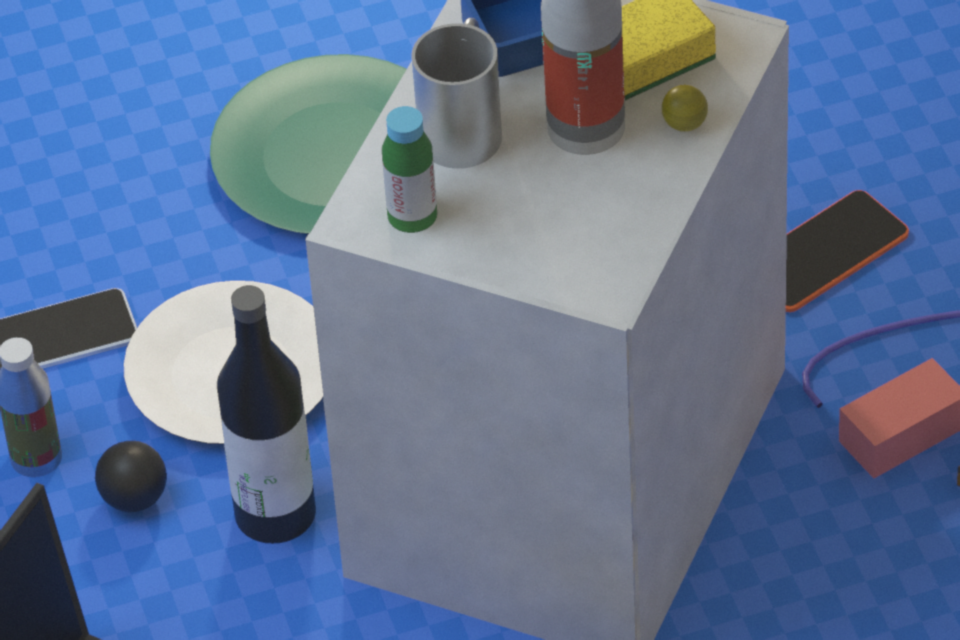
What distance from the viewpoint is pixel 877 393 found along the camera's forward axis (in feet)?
13.38

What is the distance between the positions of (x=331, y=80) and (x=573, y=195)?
77.6cm

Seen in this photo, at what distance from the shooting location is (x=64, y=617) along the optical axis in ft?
12.90

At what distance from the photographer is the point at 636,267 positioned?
3.64 meters

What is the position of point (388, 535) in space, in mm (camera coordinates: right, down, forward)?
(-82, 194, 3948)

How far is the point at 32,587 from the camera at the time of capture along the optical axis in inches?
152.23

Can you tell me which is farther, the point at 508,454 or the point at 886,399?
the point at 886,399

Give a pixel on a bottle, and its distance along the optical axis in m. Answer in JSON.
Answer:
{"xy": [408, 172], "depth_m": 3.622}

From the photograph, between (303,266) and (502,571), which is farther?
(303,266)

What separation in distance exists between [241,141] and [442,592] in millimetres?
616

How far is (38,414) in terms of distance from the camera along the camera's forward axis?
405.7cm

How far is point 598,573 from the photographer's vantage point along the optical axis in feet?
12.67

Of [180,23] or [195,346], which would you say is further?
[180,23]

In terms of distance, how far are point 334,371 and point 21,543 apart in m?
0.31

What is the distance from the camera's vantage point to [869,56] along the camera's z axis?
4.43 meters

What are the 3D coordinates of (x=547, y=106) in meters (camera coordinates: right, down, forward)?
(0.057, -0.181, 3.716)

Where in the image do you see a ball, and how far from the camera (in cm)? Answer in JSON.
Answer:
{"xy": [130, 476], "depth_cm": 403.9}

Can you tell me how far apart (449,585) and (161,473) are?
29.8cm

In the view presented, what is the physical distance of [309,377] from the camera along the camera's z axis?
4170 mm
